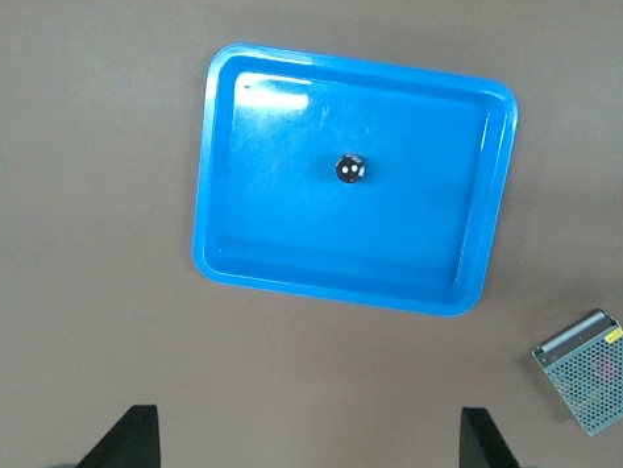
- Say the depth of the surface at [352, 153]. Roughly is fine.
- around 0.58 m
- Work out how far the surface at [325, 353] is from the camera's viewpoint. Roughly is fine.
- around 0.64 m
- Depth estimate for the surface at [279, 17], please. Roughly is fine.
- around 0.56 m
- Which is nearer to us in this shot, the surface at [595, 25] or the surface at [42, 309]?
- the surface at [595, 25]
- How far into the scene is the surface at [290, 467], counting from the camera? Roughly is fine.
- around 0.67 m
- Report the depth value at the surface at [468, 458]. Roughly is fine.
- around 0.14 m
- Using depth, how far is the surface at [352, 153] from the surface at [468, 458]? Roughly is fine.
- around 0.47 m
